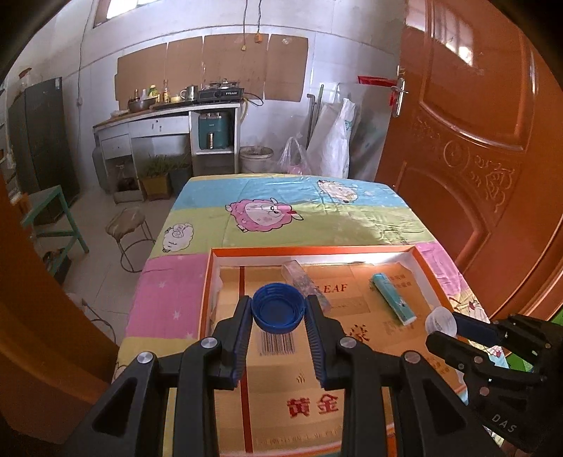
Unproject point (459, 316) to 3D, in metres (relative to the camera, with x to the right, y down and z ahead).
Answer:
(0.150, 0.059, 0.126)

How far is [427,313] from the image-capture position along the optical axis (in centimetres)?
23.3

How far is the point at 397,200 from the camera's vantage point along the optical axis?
19.16 inches

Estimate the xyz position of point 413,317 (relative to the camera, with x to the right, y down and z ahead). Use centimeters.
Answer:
(16.1, 8.6, 21.4)

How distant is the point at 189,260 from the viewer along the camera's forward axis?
280mm

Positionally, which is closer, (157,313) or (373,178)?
(157,313)

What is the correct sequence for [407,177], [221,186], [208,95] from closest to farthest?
1. [221,186]
2. [407,177]
3. [208,95]

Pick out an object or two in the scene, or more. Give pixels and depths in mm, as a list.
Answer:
- orange-rimmed cardboard tray (208,281): 225 mm
- ribbed blue plastic cap (278,308): 118 mm

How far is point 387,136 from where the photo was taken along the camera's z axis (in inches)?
32.32

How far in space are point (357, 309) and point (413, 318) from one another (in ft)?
0.247

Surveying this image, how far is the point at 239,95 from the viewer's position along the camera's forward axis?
3.730 feet

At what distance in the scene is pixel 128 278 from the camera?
99.3 centimetres

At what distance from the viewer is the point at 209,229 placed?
1.102 feet

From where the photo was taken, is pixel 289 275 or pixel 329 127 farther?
pixel 329 127

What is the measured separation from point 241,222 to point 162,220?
1.307 metres

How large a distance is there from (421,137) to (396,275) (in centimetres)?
67.6

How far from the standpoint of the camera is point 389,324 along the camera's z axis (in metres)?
0.222

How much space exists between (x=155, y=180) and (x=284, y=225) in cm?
156.9
